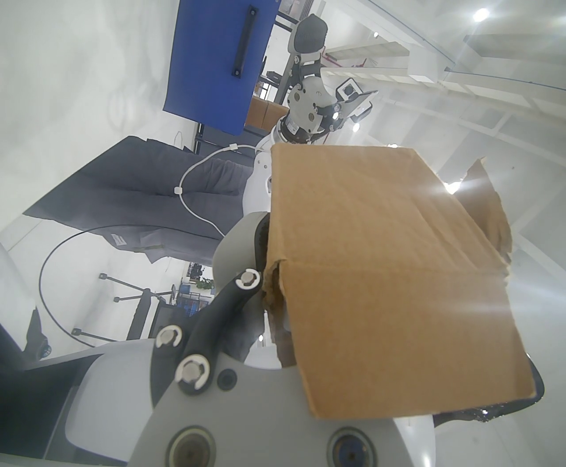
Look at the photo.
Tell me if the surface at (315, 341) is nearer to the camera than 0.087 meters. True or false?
true

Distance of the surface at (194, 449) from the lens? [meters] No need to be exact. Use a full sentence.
From the viewpoint of this photo, the surface at (194, 449) is 0.05 meters away.

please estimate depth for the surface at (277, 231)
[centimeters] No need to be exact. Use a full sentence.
The estimated depth of the surface at (277, 231) from the camera is 8 centimeters.

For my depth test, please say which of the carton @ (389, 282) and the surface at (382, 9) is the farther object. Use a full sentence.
Seen from the camera, of the carton @ (389, 282) and the surface at (382, 9) the further one is the surface at (382, 9).

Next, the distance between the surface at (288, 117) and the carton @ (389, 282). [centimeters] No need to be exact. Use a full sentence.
The segment joining the surface at (288, 117) and the carton @ (389, 282) has a length of 35 centimeters.

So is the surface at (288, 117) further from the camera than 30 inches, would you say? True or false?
false

